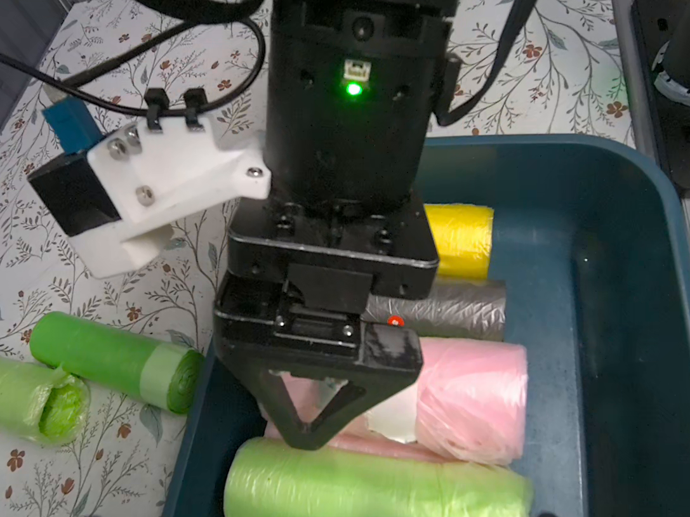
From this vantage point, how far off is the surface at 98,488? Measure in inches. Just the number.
11.6
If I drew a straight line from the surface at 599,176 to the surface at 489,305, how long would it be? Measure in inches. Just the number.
4.0
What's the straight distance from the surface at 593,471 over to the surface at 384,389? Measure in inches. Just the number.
7.0
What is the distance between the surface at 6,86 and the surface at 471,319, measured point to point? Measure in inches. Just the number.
27.2
